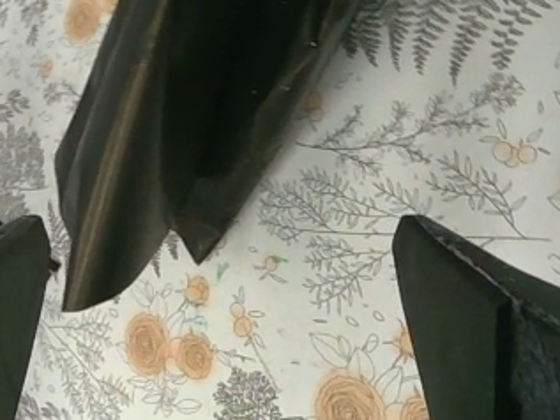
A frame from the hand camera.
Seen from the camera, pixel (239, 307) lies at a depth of 40.6 centimeters.
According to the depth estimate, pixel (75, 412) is 48.8 centimeters from the camera.
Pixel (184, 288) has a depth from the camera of 43.0 centimeters.
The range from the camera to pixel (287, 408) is 38.7 centimeters.
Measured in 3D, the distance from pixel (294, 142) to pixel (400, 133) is 6.3 centimeters.
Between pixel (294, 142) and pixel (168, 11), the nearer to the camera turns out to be pixel (168, 11).
